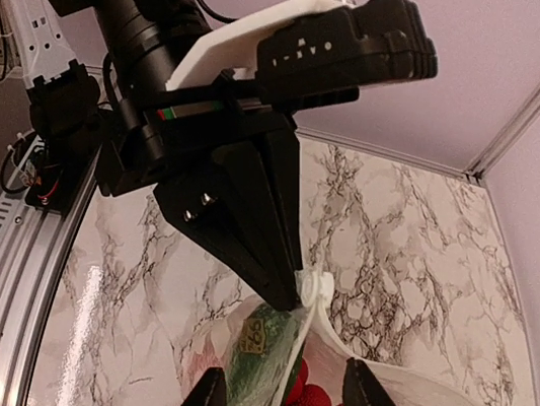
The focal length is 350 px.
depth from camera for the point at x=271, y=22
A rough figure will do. 0.09 meters.
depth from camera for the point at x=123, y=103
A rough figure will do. 0.11 meters.
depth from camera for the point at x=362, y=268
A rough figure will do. 0.46 meters.
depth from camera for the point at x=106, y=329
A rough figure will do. 0.34 meters.
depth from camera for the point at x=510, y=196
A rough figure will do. 0.60 meters.
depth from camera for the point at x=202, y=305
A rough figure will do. 0.39 meters.
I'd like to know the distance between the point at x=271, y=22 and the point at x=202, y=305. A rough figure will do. 0.35 meters.
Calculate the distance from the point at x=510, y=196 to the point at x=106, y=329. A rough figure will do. 0.73 meters.
